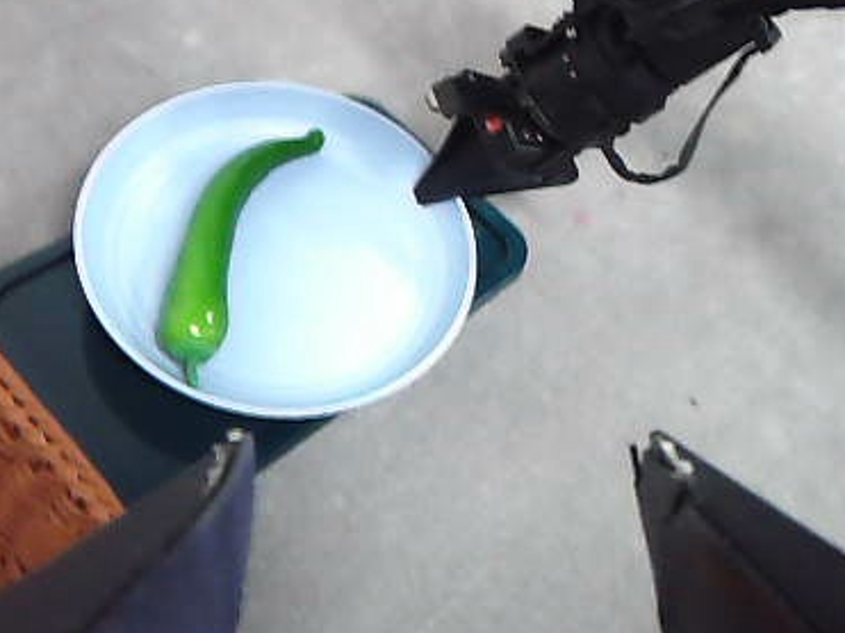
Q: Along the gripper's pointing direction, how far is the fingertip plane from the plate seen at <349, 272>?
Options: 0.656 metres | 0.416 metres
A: 0.416 metres
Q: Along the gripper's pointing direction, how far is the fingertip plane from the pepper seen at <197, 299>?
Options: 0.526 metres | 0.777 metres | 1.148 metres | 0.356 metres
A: 0.356 metres
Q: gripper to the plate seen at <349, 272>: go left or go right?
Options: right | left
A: left
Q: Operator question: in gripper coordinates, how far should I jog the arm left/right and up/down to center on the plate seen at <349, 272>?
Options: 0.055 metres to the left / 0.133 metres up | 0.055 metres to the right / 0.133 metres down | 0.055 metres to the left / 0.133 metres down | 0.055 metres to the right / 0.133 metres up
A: 0.055 metres to the left / 0.133 metres down
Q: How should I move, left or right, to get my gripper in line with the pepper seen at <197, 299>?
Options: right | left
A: left
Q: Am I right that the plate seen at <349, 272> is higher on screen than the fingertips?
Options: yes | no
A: yes
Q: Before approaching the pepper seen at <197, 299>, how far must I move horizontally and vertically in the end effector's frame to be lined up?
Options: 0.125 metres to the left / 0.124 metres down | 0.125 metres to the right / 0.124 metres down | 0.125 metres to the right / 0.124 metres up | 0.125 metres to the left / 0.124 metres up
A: 0.125 metres to the left / 0.124 metres down
